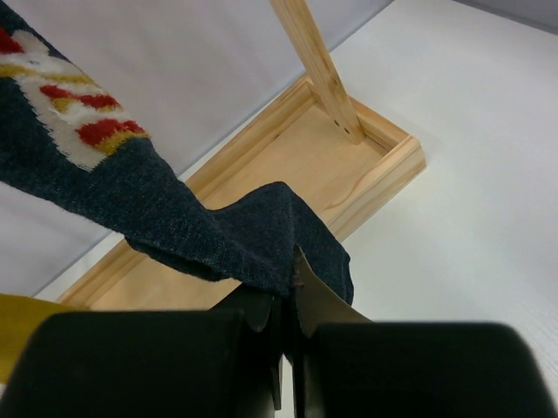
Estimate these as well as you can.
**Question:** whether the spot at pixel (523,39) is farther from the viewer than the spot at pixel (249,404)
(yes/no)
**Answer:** yes

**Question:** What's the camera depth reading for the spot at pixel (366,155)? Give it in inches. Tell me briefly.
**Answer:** Its depth is about 17.8 inches.

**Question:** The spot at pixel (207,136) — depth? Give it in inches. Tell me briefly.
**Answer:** The spot at pixel (207,136) sits about 25.7 inches away.

